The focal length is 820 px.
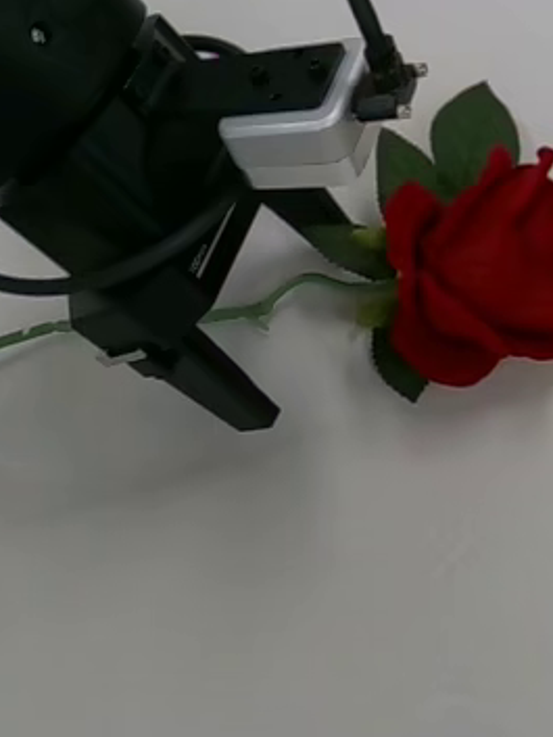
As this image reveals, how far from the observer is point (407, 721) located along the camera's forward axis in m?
0.29

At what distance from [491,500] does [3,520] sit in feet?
0.70

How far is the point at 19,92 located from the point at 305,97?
83 mm

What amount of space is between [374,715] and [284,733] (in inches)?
1.34

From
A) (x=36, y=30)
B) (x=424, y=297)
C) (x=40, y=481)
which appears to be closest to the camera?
(x=36, y=30)

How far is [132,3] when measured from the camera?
0.851 feet

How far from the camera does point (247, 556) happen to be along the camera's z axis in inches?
13.08

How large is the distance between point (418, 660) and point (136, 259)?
0.17m

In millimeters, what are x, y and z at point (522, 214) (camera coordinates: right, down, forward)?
(90, -56, 297)

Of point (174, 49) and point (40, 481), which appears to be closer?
point (174, 49)

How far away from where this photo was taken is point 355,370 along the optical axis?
359mm

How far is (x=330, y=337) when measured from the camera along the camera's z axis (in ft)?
1.22

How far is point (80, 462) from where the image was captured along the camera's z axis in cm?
37.3

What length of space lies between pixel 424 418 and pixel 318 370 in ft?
0.17

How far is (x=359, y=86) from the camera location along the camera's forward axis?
229 millimetres

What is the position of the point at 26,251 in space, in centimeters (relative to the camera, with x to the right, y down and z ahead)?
(-13.2, -6.2, 44.2)

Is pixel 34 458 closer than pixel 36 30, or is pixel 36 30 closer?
pixel 36 30

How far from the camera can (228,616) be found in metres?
0.32

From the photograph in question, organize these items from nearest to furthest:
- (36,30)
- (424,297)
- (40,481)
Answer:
(36,30) < (424,297) < (40,481)

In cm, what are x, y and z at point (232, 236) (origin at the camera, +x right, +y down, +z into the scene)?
(-1.5, -4.6, 29.1)

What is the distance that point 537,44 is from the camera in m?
0.42

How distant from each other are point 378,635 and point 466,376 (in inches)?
4.25

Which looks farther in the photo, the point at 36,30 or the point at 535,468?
the point at 535,468
